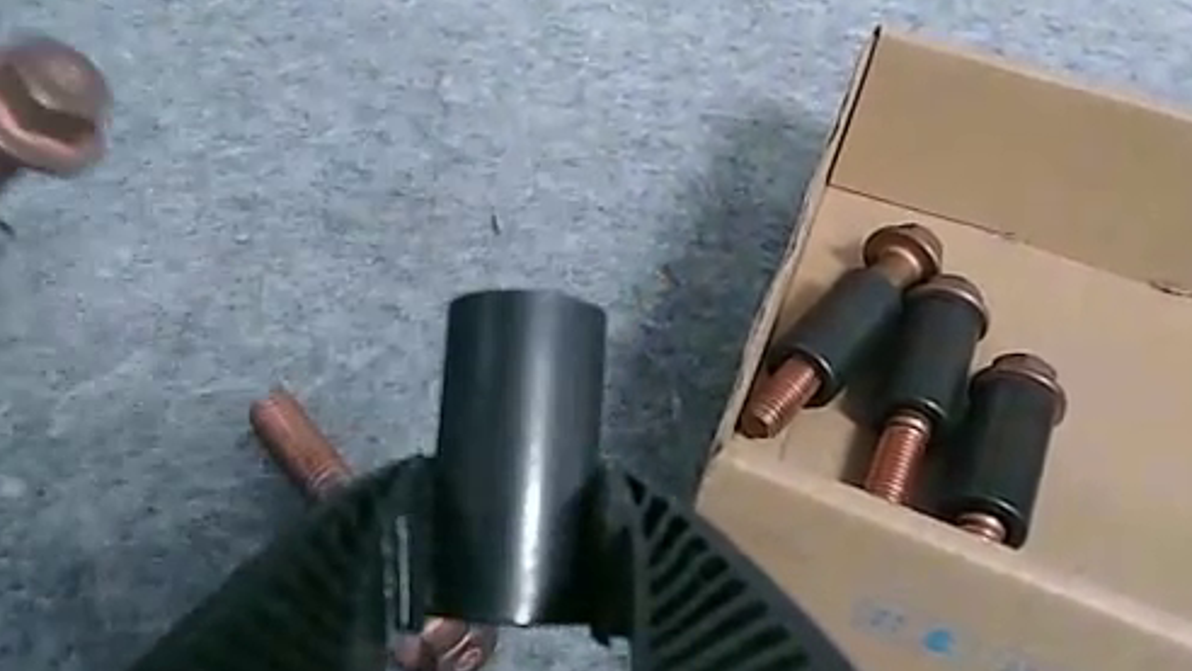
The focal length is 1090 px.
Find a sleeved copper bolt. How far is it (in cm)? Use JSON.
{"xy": [834, 337], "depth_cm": 24.9}
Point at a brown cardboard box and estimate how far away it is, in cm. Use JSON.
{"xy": [1135, 652], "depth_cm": 16.7}
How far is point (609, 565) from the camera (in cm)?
11.7
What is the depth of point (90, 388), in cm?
23.4
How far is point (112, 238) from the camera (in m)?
0.267
